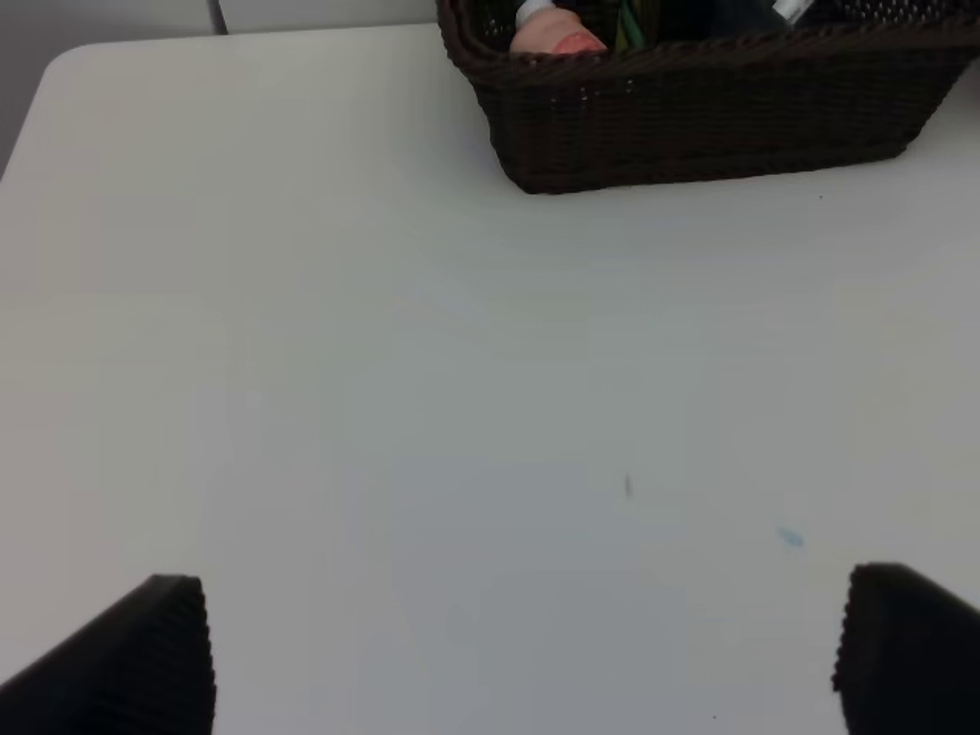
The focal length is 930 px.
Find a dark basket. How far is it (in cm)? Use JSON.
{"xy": [720, 115], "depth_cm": 46.8}
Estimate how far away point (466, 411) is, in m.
0.432
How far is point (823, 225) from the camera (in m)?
0.507
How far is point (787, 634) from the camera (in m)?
0.364
